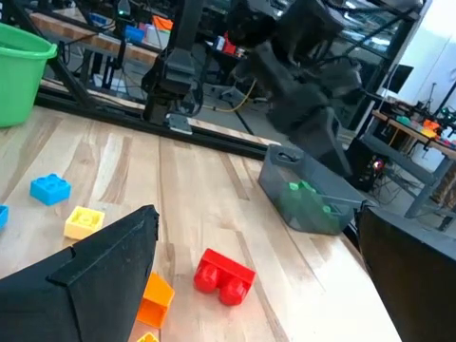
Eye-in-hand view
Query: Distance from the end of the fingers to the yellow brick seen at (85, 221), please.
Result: Roughly 295 mm.
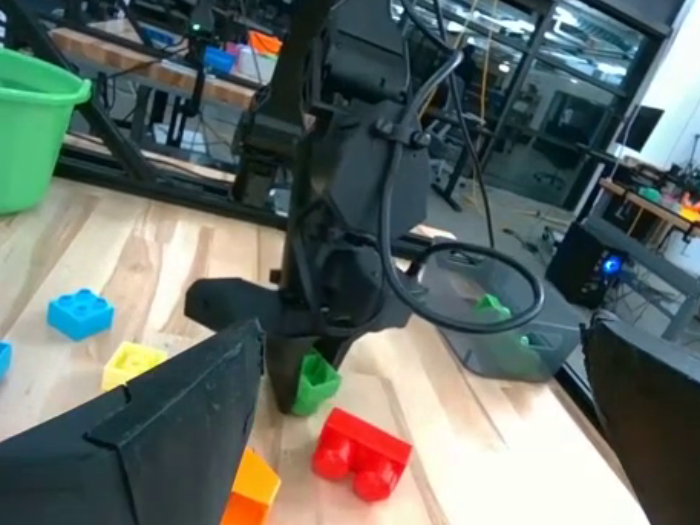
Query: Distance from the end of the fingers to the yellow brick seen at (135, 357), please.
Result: Roughly 307 mm.
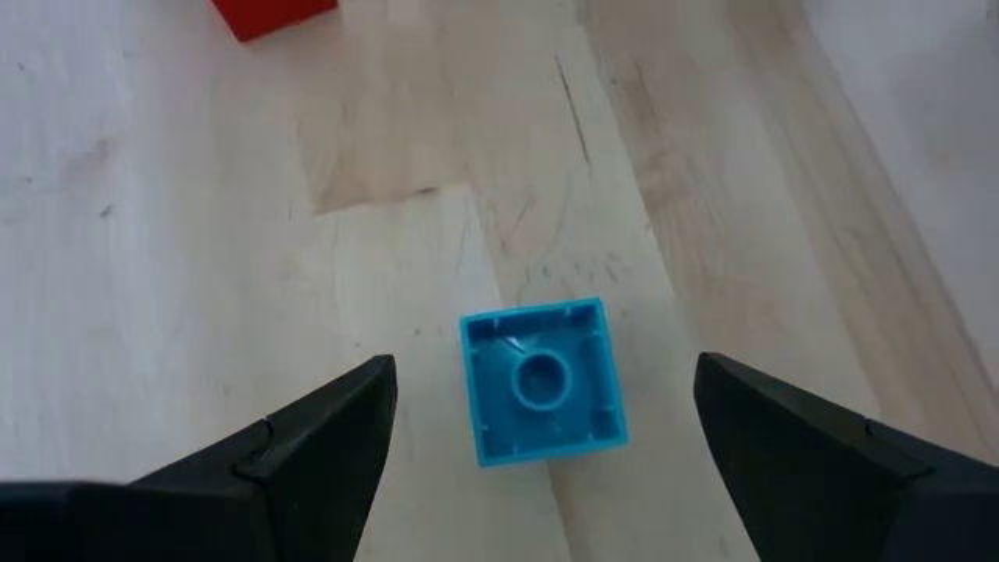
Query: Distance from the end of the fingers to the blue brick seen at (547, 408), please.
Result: Roughly 7 mm.
